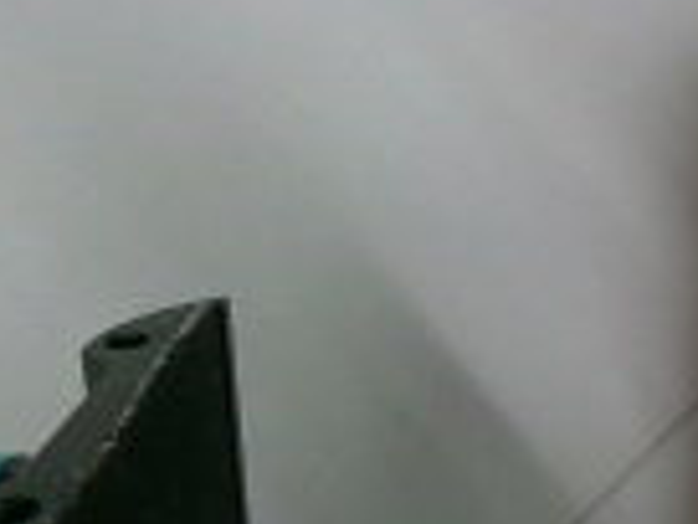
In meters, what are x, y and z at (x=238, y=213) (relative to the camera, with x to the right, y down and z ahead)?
(-0.012, -0.005, 0.130)

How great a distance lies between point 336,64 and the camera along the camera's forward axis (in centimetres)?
13.2

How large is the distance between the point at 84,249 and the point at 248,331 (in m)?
0.022

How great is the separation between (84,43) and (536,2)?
54 mm

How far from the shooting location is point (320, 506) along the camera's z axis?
12.2cm

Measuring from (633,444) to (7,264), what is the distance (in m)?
0.075

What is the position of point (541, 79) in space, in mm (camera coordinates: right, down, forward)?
(22, -20, 126)

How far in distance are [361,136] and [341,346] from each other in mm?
24

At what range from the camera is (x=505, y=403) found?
0.392ft

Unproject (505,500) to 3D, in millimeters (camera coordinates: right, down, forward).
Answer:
(17, 26, 117)

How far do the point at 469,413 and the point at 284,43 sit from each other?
48 millimetres

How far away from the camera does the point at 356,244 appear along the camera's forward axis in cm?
12.7

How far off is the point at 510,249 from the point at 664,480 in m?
0.030

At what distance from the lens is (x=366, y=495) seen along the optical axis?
0.396ft

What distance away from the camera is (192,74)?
0.135 meters

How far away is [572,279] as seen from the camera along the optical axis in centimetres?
12.0

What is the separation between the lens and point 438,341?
0.122 meters

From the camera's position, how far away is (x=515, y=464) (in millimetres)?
118
